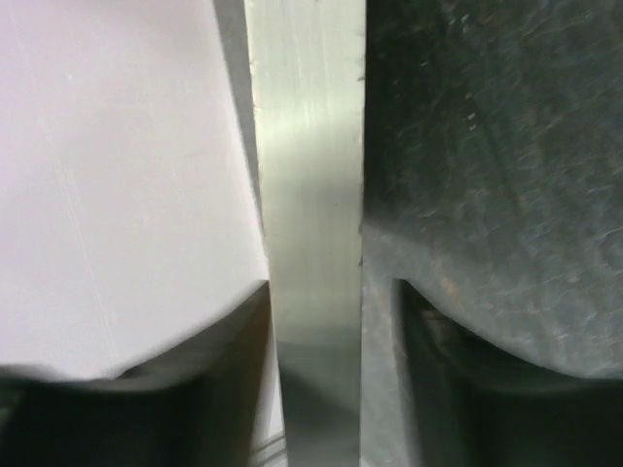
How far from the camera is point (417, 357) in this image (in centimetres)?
7.9

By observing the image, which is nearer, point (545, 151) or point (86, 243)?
point (545, 151)

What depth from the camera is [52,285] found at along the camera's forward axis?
1.818 ft

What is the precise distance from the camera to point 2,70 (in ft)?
1.700

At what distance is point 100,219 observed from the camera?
0.575 metres

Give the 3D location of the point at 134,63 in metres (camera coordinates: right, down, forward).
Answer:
(-0.236, -0.228, 0.580)

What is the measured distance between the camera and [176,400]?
44 millimetres

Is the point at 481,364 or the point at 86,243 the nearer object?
the point at 481,364

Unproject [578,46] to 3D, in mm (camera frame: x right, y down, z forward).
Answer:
(138, -97, 206)

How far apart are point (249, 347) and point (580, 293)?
22.7cm

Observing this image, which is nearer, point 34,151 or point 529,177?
point 529,177

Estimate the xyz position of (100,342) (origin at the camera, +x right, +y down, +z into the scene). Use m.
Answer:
(-0.282, 0.147, 0.582)

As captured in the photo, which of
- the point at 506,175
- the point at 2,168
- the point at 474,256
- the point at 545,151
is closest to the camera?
the point at 545,151

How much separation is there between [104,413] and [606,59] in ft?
0.819

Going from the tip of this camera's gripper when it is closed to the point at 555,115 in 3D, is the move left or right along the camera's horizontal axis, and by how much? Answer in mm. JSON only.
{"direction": "right", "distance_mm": 128}

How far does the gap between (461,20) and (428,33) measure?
2.9 centimetres

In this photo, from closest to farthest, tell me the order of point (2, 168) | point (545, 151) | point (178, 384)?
point (178, 384)
point (545, 151)
point (2, 168)

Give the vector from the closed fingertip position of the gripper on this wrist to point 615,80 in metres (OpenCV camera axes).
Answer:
(0.141, -0.094, 0.046)

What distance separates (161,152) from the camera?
0.602 meters

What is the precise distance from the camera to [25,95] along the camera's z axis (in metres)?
0.530

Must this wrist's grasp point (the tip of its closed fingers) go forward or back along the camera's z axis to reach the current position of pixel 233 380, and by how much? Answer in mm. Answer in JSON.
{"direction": "back", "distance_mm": 80}

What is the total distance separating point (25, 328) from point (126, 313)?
4.44 inches

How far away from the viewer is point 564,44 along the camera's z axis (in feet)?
0.695

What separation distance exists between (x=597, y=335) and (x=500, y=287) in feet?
0.219

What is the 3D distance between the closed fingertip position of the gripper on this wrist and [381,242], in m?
0.253

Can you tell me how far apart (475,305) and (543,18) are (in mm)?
196

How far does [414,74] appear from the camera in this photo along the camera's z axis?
0.308 meters
